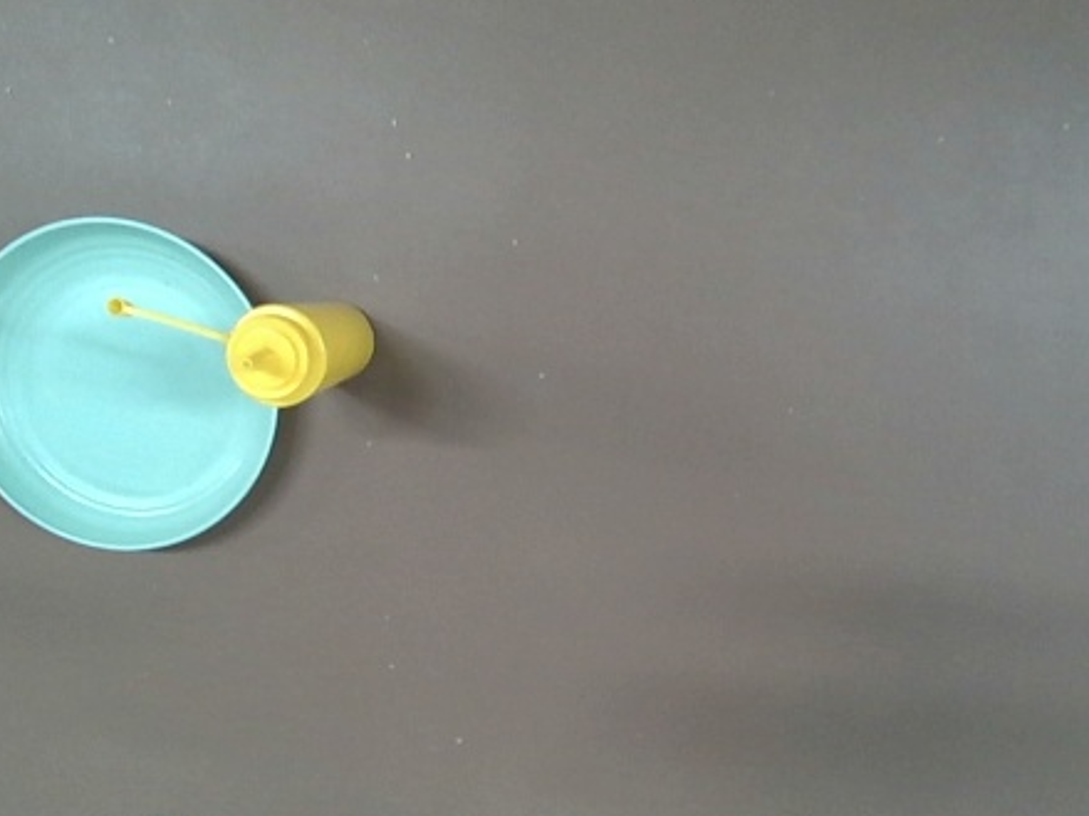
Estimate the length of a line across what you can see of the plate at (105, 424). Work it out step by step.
Actual size ≈ 19.8 cm
Opposite edges: (66, 220), (148, 546)
Size in the image = √((148 − 66)² + (546 − 220)²) = 336 px
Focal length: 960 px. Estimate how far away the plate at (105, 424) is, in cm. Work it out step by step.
Distance = focal length × actual size ÷ size in the image = 960 × 19.8 ÷ 336 = 56.6 cm
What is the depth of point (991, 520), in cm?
59.5
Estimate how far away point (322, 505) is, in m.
0.603
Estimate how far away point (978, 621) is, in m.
0.609
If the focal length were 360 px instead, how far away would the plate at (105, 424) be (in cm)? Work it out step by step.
Distance = focal length × actual size ÷ size in the image = 360 × 19.8 ÷ 336 = 21.2 cm
